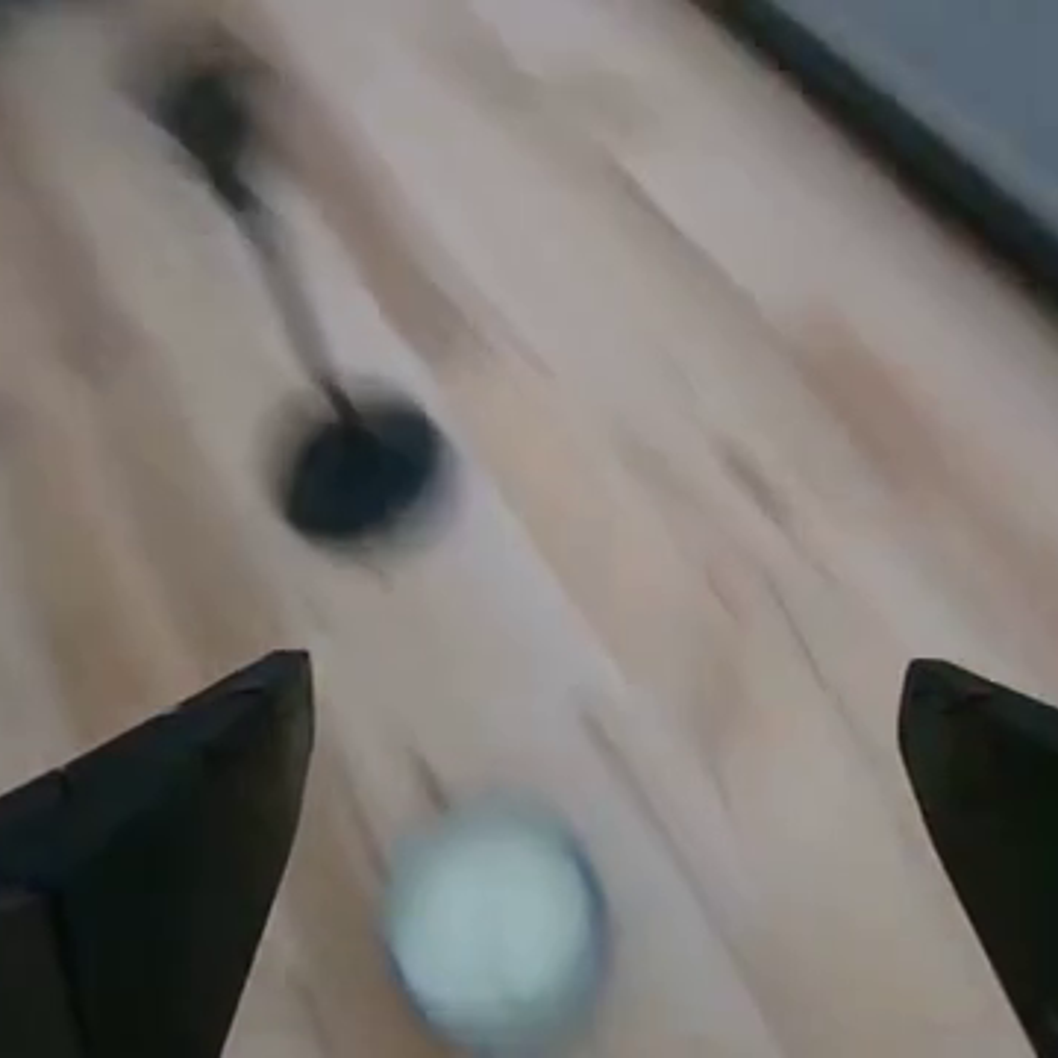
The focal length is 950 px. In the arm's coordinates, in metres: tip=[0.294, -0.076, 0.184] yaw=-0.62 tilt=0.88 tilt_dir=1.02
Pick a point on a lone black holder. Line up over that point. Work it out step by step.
Lone black holder: at (315, 351)
Where the gripper would land: (612, 924)
Offset right in the picture ≈ -0.111 m
Offset up in the picture ≈ 0.218 m
Picture right, in the arm's axes = (cos(yaw), sin(yaw)) = (cos(-0.62), sin(-0.62)) = (0.814, -0.581)
Picture up, in the arm's axes = (-sin(yaw), cos(yaw)) = (0.581, 0.814)
Move = offset right × picture right + offset up × picture up = -0.111 × (0.814, -0.581) + 0.218 × (0.581, 0.814) = (0.036, 0.242) m
Goal = tip + move = (0.294, -0.076) + (0.036, 0.242) = (0.330, 0.166) m
Length of the move = √(0.036² + 0.242²) = 0.245 m
Lined up before the move (within 0.02 m)? 0.245 ≥ 0.02, so no
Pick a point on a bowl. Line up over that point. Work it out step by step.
Bowl: at (498, 918)
Where the gripper would land: (612, 924)
Offset right in the picture ≈ -0.030 m
Offset up in the picture ≈ -0.003 m
Picture right, in the arm's axes = (cos(yaw), sin(yaw)) = (cos(-0.62), sin(-0.62)) = (0.814, -0.581)
Picture up, in the arm's axes = (-sin(yaw), cos(yaw)) = (0.581, 0.814)
Move = offset right × picture right + offset up × picture up = -0.030 × (0.814, -0.581) + (-0.003) × (0.581, 0.814) = (-0.026, 0.015) m
Goal = tip + move = (0.294, -0.076) + (-0.026, 0.015) = (0.268, -0.061) m
Length of the move = √((-0.026)² + 0.015²) = 0.030 m
Lined up before the move (within 0.02 m)? 0.030 ≥ 0.02, so no
